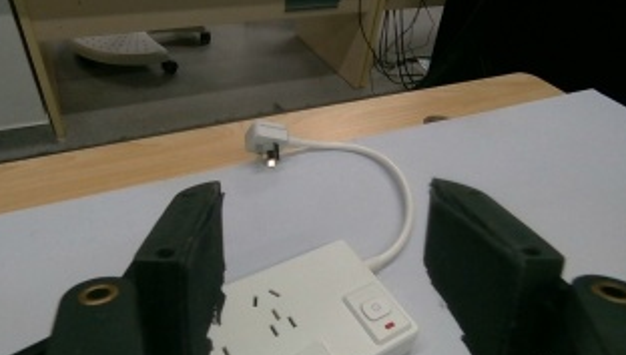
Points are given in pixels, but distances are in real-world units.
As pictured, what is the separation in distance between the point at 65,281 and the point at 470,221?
0.967 feet

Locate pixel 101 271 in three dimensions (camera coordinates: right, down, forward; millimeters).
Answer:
(-152, 68, 300)

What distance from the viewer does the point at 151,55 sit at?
1683mm

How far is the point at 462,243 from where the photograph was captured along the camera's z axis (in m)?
0.087

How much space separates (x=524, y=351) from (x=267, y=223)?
0.294 meters

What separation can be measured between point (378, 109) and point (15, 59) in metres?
1.135

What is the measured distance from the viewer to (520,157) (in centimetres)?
48.3

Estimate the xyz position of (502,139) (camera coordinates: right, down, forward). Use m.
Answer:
(0.211, -0.042, 0.506)

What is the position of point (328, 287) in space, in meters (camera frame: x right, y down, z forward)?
(0.010, 0.073, 0.289)

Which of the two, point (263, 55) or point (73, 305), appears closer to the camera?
point (73, 305)

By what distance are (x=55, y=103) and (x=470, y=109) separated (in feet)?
4.045

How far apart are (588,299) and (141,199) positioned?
1.143 ft

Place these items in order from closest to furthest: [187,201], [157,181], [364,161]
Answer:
[187,201] < [157,181] < [364,161]

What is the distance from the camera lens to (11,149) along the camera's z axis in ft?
4.103

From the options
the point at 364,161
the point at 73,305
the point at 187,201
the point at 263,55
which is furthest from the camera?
the point at 263,55

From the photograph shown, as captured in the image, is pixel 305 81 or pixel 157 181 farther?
pixel 305 81

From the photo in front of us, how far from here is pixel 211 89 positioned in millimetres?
1692

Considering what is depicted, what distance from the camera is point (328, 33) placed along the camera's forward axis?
191.8cm

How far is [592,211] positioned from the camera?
0.429 metres

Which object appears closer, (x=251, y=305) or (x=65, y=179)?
(x=251, y=305)

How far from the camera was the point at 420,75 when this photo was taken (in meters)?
1.938

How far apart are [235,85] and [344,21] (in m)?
0.508

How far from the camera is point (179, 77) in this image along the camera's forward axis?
1.736 meters
